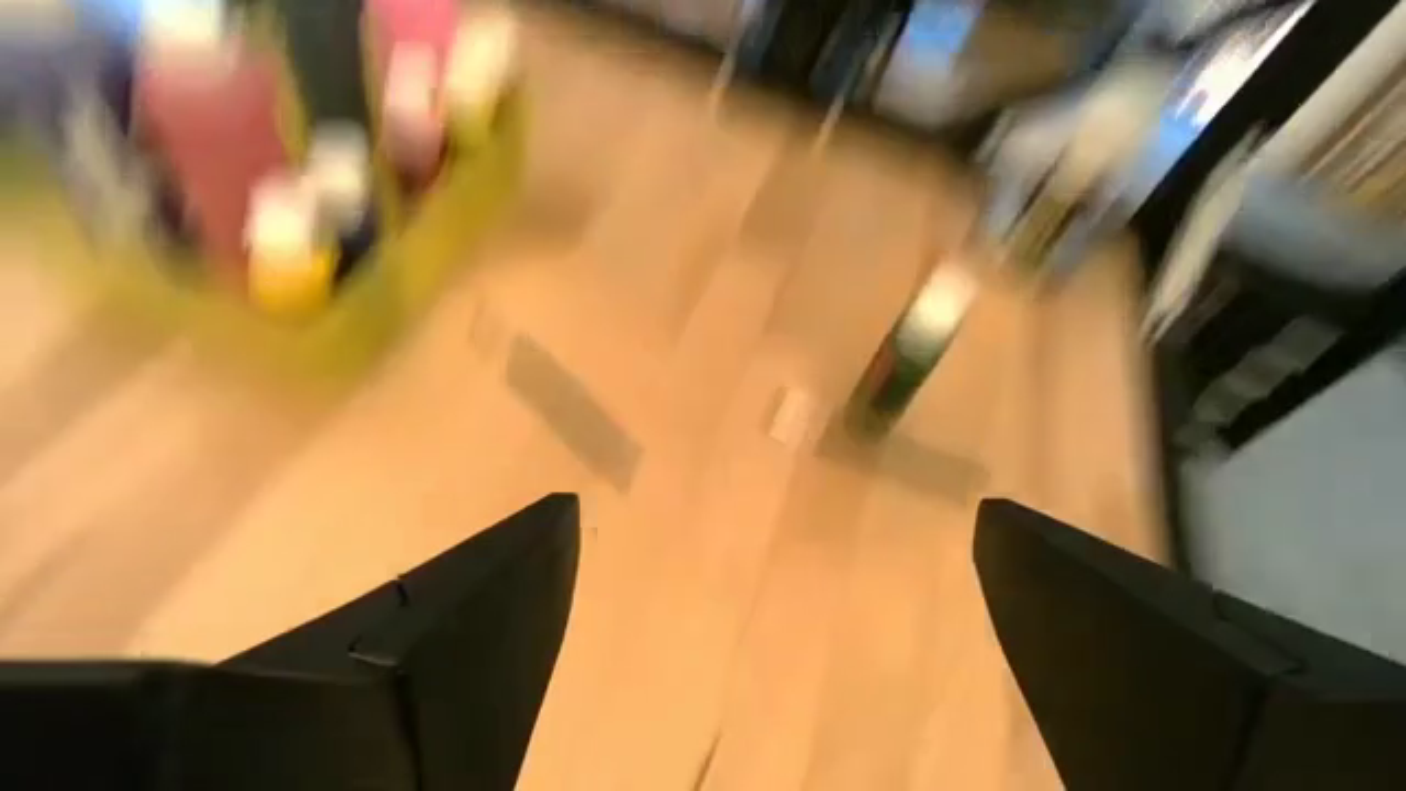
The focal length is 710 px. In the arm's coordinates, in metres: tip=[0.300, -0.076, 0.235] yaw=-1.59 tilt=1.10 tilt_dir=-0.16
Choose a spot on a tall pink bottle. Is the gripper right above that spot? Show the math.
Tall pink bottle: at (207, 80)
Going straight down, the gripper lands: below the image
Gap right in the image ≈ -0.200 m
Gap up in the image ≈ 0.232 m
Image right, in the arm's axes = (cos(yaw), sin(yaw)) = (cos(-1.59), sin(-1.59)) = (-0.019, -1.000)
Image up, in the arm's axes = (-sin(yaw), cos(yaw)) = (1.000, -0.019)
Move = gap right × image right + gap up × image up = -0.200 × (-0.019, -1.000) + 0.232 × (1.000, -0.019) = (0.236, 0.196) m
Goal = tip + move = (0.300, -0.076) + (0.236, 0.196) = (0.536, 0.120) m
Distance to move = √(0.236² + 0.196²) = 0.307 m
Lined up (within 0.02 m)? 0.307 ≥ 0.02, so no
